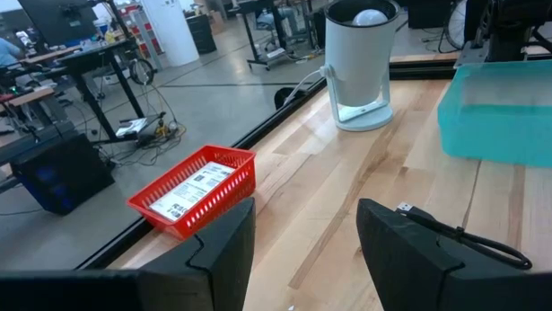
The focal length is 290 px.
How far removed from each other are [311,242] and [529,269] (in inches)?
9.37

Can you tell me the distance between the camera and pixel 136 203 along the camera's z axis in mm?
477

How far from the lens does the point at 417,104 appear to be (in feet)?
2.323

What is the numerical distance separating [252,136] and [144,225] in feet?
1.044

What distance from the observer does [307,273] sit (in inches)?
13.89

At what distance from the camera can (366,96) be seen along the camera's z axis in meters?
0.591

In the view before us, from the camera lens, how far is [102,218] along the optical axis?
6.928 ft

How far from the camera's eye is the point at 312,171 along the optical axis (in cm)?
54.6

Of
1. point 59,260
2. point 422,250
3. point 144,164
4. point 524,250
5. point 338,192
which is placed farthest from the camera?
point 144,164

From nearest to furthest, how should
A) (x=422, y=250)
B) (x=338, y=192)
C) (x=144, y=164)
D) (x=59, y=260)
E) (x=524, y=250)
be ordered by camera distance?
(x=422, y=250), (x=524, y=250), (x=338, y=192), (x=59, y=260), (x=144, y=164)

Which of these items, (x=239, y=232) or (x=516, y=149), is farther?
(x=516, y=149)

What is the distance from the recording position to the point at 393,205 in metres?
0.416

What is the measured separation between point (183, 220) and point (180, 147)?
2.404 metres

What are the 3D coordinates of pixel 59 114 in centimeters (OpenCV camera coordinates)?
(-193.1, -36.4, 261.2)

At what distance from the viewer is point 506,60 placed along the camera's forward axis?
0.489 m

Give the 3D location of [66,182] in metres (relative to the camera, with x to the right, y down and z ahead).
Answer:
(-1.659, 0.211, 2.311)

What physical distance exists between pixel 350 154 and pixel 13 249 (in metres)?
2.533

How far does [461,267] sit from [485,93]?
2.018 ft

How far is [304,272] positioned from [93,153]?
2.615 meters

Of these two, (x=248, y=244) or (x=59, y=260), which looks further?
(x=59, y=260)

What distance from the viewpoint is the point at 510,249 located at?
308mm

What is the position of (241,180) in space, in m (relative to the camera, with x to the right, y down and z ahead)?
(-0.057, 0.042, 0.490)

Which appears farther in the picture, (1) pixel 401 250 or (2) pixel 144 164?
(2) pixel 144 164
